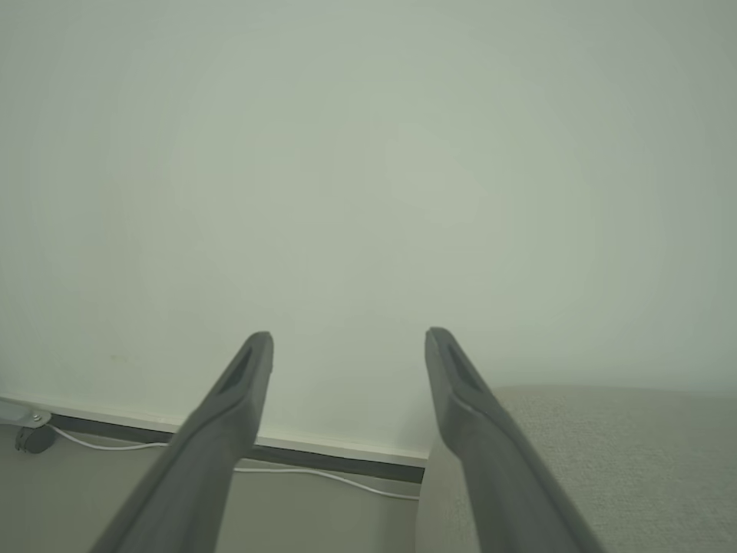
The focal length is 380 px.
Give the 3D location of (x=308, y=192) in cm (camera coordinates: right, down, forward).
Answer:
(-8.1, -11.1, 50.4)

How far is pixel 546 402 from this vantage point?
1.299 feet

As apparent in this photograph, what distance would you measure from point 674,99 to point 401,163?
0.955 feet

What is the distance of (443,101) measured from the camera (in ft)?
1.46

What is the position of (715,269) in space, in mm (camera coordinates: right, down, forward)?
(429, -8, 483)

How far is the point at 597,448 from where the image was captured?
0.32m

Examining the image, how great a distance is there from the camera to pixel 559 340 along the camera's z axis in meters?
0.55

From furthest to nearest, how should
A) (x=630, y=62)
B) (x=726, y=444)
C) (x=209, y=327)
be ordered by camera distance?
(x=209, y=327)
(x=630, y=62)
(x=726, y=444)

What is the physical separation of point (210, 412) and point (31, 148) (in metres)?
0.67

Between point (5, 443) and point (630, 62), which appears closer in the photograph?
point (630, 62)

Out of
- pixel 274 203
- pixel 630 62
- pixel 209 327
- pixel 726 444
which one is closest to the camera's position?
pixel 726 444

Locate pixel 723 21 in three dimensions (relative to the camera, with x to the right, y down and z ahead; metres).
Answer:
(0.344, -0.248, 0.383)

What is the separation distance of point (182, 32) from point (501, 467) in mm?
552

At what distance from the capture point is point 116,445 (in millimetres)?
722

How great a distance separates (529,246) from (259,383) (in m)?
0.48

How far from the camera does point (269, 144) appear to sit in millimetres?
485

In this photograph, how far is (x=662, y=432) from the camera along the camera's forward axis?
1.118ft

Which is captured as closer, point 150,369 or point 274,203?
point 274,203

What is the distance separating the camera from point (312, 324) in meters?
0.58

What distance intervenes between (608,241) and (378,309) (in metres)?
0.30

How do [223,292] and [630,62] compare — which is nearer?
[630,62]

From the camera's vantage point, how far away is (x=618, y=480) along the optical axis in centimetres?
28.9

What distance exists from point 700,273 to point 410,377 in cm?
40.4
